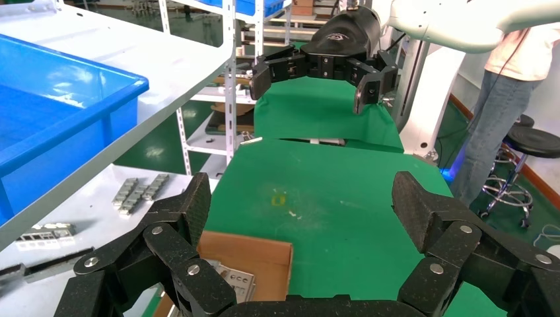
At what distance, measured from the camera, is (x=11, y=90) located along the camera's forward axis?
443 mm

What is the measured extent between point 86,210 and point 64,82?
1.689 ft

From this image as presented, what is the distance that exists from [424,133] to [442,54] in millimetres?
507

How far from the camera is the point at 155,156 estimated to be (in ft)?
7.194

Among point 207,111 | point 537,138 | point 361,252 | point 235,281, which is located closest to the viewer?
point 235,281

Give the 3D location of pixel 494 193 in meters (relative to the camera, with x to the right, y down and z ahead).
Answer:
(1.570, 0.234, 2.092)

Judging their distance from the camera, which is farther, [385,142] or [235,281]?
[385,142]

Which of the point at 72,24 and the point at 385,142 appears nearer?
the point at 72,24

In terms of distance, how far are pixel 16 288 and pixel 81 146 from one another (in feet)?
1.723

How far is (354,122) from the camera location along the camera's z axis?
140.4 cm

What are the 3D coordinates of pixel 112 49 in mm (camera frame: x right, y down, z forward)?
(-340, -227, 576)

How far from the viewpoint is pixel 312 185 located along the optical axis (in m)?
0.759

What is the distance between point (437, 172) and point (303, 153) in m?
0.395

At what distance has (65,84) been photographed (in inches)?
16.51

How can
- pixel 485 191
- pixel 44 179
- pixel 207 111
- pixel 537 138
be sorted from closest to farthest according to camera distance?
1. pixel 44 179
2. pixel 537 138
3. pixel 485 191
4. pixel 207 111

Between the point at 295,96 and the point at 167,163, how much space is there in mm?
1238

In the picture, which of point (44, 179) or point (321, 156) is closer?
point (44, 179)

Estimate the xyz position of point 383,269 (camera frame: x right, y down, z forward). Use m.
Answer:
(0.198, 0.208, 0.552)

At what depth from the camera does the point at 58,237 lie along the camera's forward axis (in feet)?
2.334

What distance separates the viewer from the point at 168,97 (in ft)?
1.592

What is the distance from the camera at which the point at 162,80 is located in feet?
1.735

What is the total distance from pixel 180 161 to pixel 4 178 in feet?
6.509

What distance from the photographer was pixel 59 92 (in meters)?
0.429
